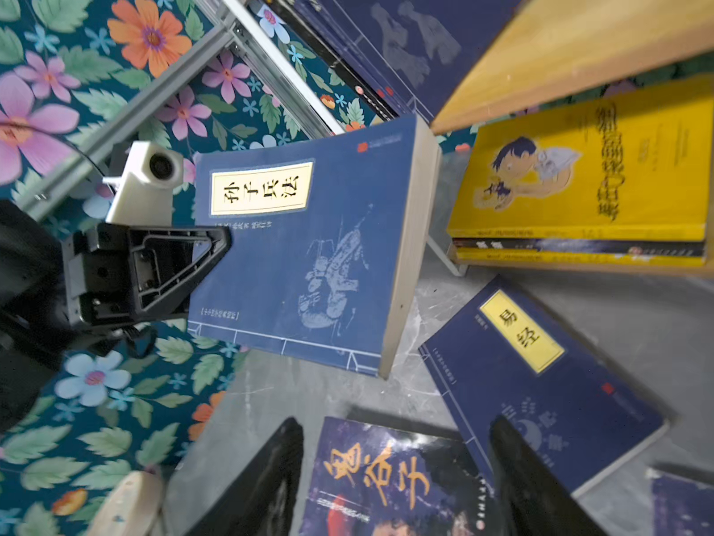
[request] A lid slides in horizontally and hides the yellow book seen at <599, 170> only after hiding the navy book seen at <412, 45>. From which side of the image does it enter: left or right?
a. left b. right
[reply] a.
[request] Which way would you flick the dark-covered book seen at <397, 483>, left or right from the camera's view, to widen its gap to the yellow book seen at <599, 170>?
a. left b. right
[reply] a.
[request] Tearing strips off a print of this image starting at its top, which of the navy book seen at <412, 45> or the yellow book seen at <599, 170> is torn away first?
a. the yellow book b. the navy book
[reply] b.
